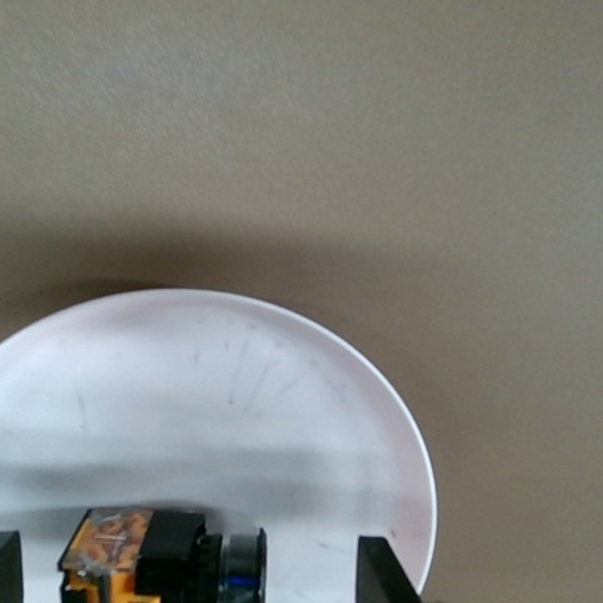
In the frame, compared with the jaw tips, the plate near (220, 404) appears higher.
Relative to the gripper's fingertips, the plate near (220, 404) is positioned 0.3in to the right, 1.3in up and 1.7in forward.
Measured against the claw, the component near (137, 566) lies left.
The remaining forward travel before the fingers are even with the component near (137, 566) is 0.7in.
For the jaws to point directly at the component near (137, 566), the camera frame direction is down.
